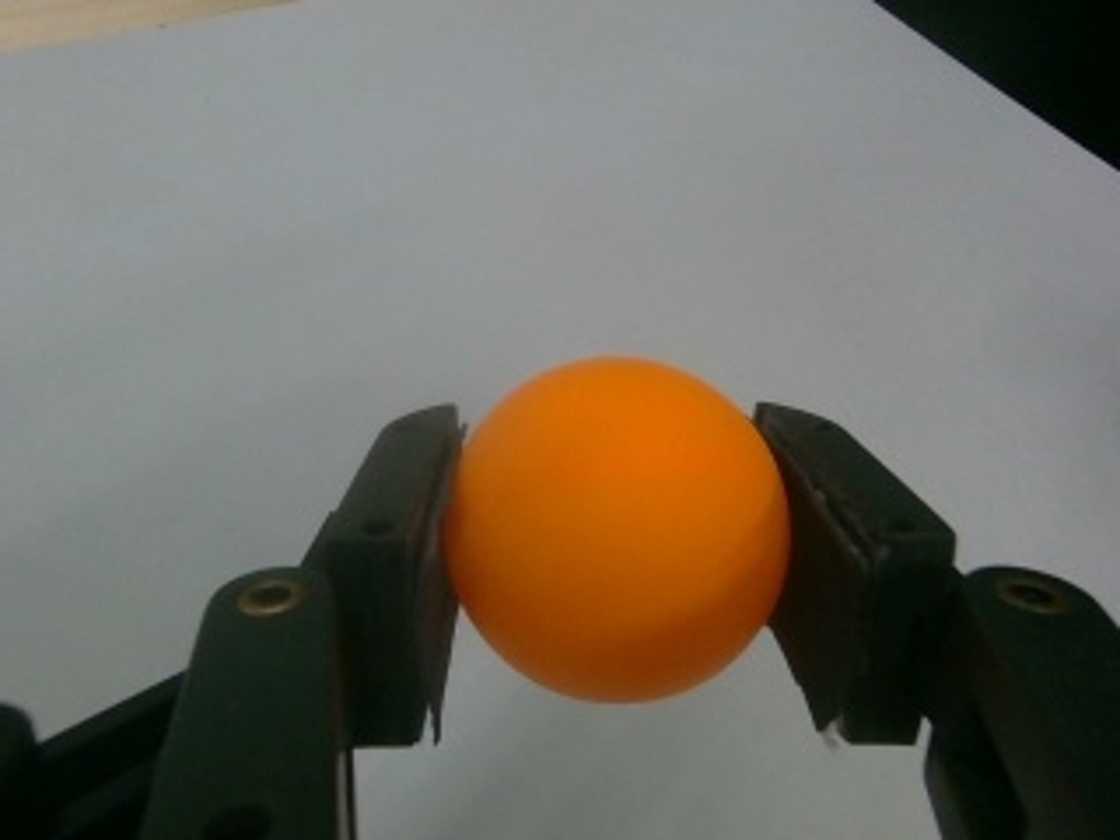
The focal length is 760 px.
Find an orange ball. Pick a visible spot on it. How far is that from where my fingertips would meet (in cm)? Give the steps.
Where the fingertips would meet: pixel (597, 470), depth: about 11.4 cm
Orange ball: pixel (617, 519), depth: about 6.9 cm
Forward = object depth - fingertip depth = 6.9 - 11.4 = -4.5 cm
Right of the fingertips: about -0.2 cm
Down from the fingertips: about 0.2 cm
Straight-line distance = sqrt(forward^2 + right^2 + down^2) = sqrt((-4.5)^2 + (-0.2)^2 + 0.2^2) = 4.5 cm
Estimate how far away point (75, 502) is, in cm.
18.2
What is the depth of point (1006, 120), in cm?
42.3
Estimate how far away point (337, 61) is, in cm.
30.3
